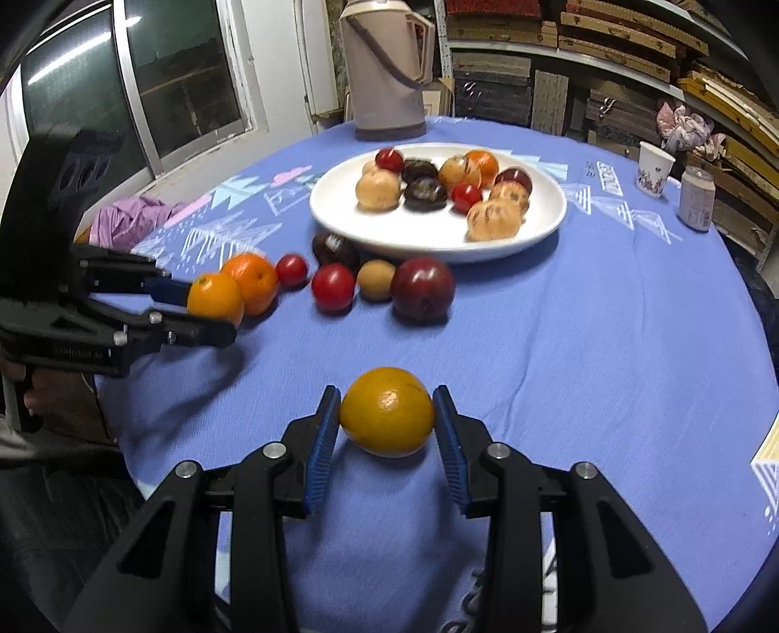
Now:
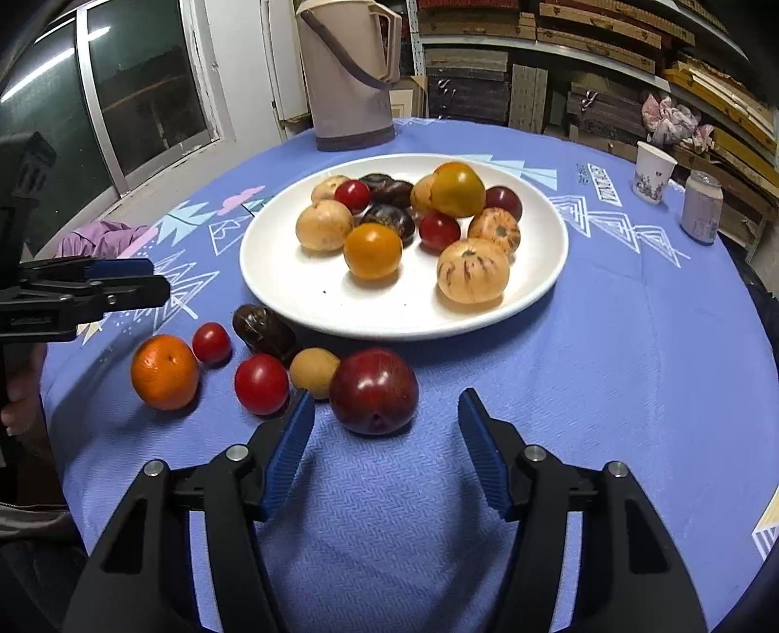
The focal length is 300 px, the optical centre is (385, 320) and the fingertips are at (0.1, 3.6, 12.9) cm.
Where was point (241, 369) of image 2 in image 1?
[318, 277]
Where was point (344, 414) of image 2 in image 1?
[401, 301]
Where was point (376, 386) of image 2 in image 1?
[426, 278]
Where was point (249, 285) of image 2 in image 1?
[321, 222]
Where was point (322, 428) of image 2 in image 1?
[381, 322]
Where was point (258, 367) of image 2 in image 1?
[333, 273]
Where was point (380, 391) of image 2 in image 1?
[429, 281]
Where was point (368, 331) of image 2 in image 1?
[418, 246]
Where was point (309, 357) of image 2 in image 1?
[373, 265]
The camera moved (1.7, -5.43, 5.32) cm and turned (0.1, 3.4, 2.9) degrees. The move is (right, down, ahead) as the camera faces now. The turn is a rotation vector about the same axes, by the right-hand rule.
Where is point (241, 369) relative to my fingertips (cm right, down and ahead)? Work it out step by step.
Same point in image 1: (318, 277)
Lens distortion: too large to triangulate
Depth by eye ≈ 14.3 cm
Right of the camera ≈ -7.6 cm
Down from the camera ≈ 2.6 cm
Offset = (right, down, depth) − fingertips = (-7.6, 2.6, 14.3) − (0.1, 3.6, 12.9) = (-7.7, -1.0, 1.4) cm
Between the fingers? no
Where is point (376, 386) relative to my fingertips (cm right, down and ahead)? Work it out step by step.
Same point in image 1: (426, 278)
Lens distortion: small
With the camera's turn undone = (426, 278) rotated by (-0.1, -3.4, -2.9) degrees = (406, 277)
Shift in y = 277 − 386 = -109 px
Pixels from centre = 277 − 320 = -43 px
Depth = (focal length × move down − pixels from centre × move ahead) ÷ shift = (300 × (-5.43) − (-43) × 5.32) ÷ (-109) = (-1629 − (-228.76)) ÷ (-109) = -1400.24 ÷ (-109) = 12.8 cm
Right of the camera = (x − centre x) × depth ÷ focal length = (376 − 385) × 12.8 ÷ 300 = -0.4 cm
Down from the camera = (y − centre y) × depth ÷ focal length = (386 − 320) × 12.8 ÷ 300 = 2.8 cm
Offset = (right, down, depth) − fingertips = (-0.4, 2.8, 12.8) − (0.1, 3.6, 12.9) = (-0.5, -0.8, -0.1) cm
Between the fingers? yes
